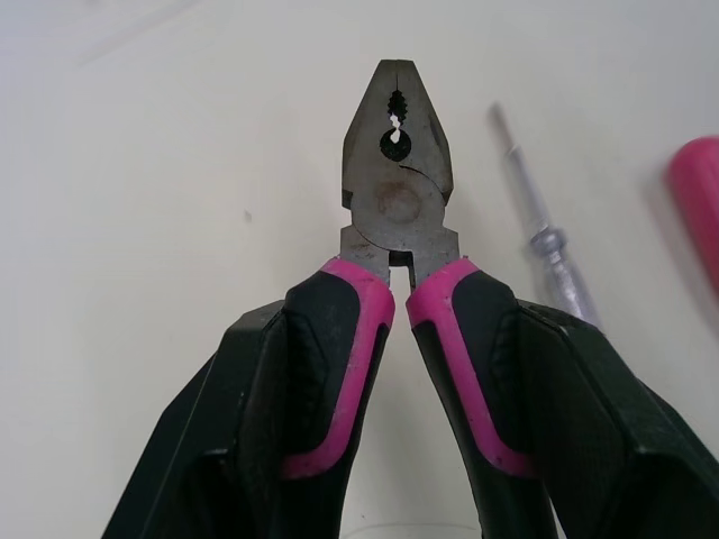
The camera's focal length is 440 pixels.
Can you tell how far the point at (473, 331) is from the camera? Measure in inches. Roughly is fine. 3 inches
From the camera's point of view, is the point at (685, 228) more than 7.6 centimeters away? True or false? true
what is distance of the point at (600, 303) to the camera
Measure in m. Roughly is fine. 0.15 meters
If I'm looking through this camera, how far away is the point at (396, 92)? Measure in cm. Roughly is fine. 10 centimeters
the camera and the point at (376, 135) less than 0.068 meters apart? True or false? false
